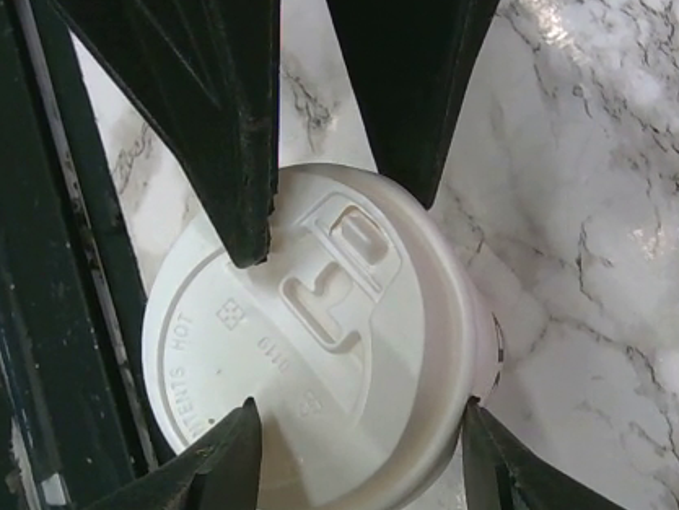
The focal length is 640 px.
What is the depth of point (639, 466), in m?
0.230
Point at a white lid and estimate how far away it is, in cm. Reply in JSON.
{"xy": [357, 336], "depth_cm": 13.9}
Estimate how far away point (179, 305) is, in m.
0.156
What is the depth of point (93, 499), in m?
0.318
